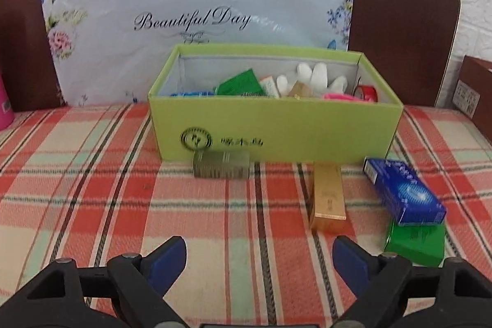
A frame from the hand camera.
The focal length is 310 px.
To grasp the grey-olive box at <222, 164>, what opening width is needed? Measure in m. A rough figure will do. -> 0.03
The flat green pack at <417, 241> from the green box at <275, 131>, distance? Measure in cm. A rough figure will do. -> 18
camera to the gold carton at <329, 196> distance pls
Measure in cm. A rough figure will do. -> 29
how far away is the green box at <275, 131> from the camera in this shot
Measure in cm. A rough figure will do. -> 32
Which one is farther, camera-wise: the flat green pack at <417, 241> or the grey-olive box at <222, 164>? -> grey-olive box
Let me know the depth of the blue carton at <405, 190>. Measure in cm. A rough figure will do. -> 28
